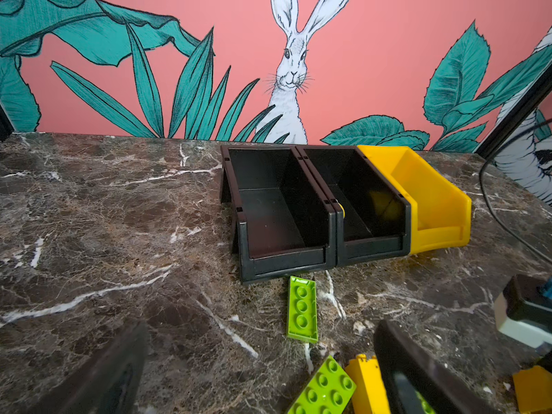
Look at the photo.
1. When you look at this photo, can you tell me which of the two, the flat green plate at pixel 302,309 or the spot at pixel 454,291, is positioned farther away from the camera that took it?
The spot at pixel 454,291.
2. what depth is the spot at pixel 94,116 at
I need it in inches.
Close to 16.6 inches.
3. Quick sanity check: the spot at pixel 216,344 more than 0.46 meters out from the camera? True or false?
False.
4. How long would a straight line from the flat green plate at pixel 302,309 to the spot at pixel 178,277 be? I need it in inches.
About 5.8 inches, straight-line.
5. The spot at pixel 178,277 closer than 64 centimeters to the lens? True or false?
True.
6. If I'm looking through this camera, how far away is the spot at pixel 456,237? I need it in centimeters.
The camera is 37.9 centimeters from the spot at pixel 456,237.
